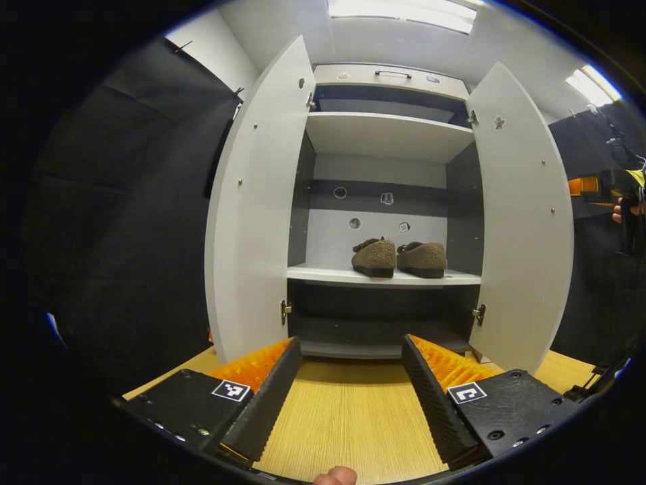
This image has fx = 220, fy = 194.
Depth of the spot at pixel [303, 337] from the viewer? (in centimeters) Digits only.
51.6
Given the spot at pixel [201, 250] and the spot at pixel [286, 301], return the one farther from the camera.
spot at pixel [201, 250]
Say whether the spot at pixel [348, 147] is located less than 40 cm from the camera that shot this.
nope
